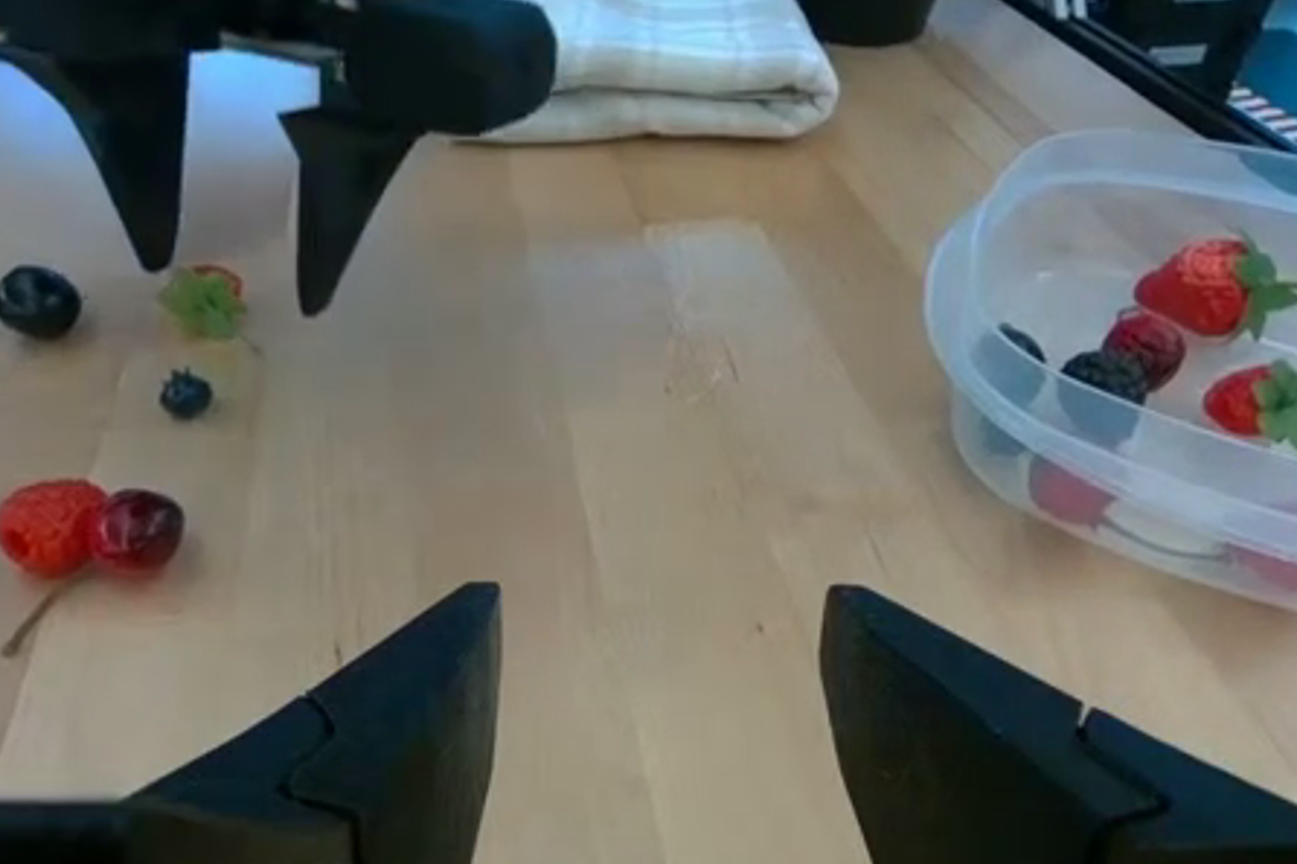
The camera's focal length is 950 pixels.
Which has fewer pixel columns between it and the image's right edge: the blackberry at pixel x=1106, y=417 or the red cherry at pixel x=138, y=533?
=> the blackberry
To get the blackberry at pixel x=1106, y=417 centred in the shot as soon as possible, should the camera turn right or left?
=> right
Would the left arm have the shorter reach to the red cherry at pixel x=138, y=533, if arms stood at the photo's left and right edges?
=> yes
